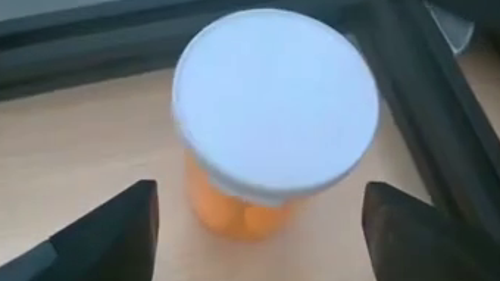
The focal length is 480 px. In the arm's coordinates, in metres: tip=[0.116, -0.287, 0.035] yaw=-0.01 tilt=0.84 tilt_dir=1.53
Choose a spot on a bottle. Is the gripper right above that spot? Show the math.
Bottle: at (275, 100)
Going straight down, the gripper lands at: (263, 210)
Offset right in the image ≈ 0.002 m
Offset up in the image ≈ 0.021 m
Image right, in the arm's axes = (cos(yaw), sin(yaw)) = (cos(-0.01), sin(-0.01)) = (1.000, -0.010)
Image up, in the arm's axes = (-sin(yaw), cos(yaw)) = (0.010, 1.000)
Move = offset right · image right + offset up · image up = 0.002 · (1.000, -0.010) + 0.021 · (0.010, 1.000) = (0.002, 0.021) m
Target = tip + move = (0.116, -0.287) + (0.002, 0.021) = (0.118, -0.266) m
Length of the move = √(0.002² + 0.021²) = 0.021 m
Lined up (within 0.02 m)? 0.021 ≥ 0.02, so no
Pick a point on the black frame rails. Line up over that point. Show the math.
Black frame rails: at (455, 146)
Going straight down, the gripper lands at: (263, 210)
Offset right in the image ≈ 0.068 m
Offset up in the image ≈ 0.033 m
Image right, in the arm's axes = (cos(yaw), sin(yaw)) = (cos(-0.01), sin(-0.01)) = (1.000, -0.010)
Image up, in the arm's axes = (-sin(yaw), cos(yaw)) = (0.010, 1.000)
Move = offset right · image right + offset up · image up = 0.068 · (1.000, -0.010) + 0.033 · (0.010, 1.000) = (0.068, 0.032) m
Target = tip + move = (0.116, -0.287) + (0.068, 0.032) = (0.184, -0.255) m
Length of the move = √(0.068² + 0.032²) = 0.075 m
Already lined up (within 0.02 m)? 0.075 ≥ 0.02, so no
